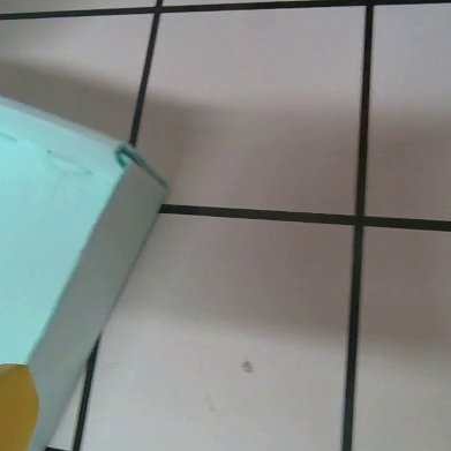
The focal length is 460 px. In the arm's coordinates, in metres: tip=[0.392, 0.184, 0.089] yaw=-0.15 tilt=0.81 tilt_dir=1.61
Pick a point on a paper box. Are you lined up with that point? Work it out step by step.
Paper box: pixel (12, 216)
Going straight down, the gripper lands at: (288, 380)
Gap right in the image ~ -0.122 m
Gap up in the image ~ 0.072 m
Image right, in the arm's axes = (cos(yaw), sin(yaw)) = (cos(-0.15), sin(-0.15)) = (0.989, -0.149)
Image up, in the arm's axes = (-sin(yaw), cos(yaw)) = (0.149, 0.989)
Move = gap right * image right + gap up * image up = -0.122 * (0.989, -0.149) + 0.072 * (0.149, 0.989) = (-0.110, 0.089) m
New position = tip + move = (0.392, 0.184) + (-0.110, 0.089) = (0.282, 0.273) m
Distance to move = sqrt((-0.110)**2 + 0.089**2) = 0.141 m
Lined up (within 0.02 m)? 0.141 >= 0.02, so no
